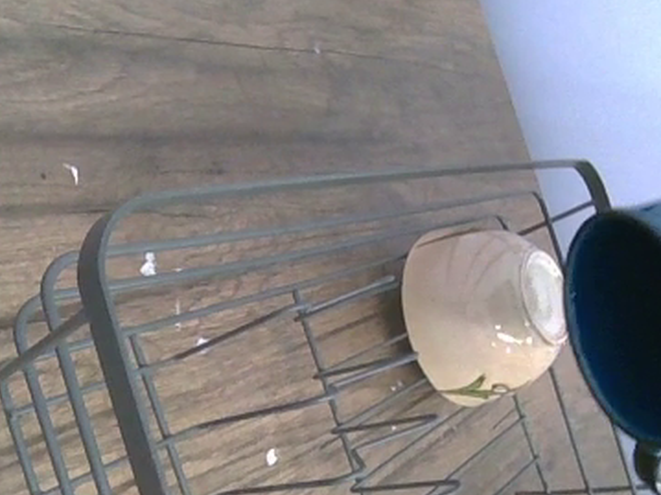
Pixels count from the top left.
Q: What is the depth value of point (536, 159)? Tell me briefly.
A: In camera coordinates, point (536, 159) has a depth of 78cm.
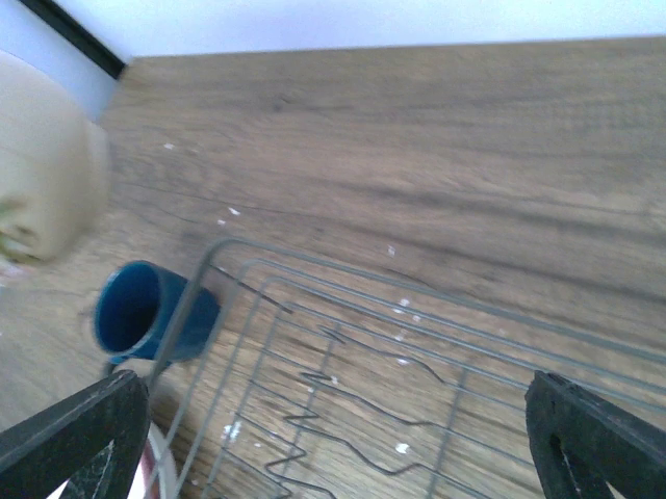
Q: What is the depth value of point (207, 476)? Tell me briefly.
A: In camera coordinates, point (207, 476) has a depth of 37cm.
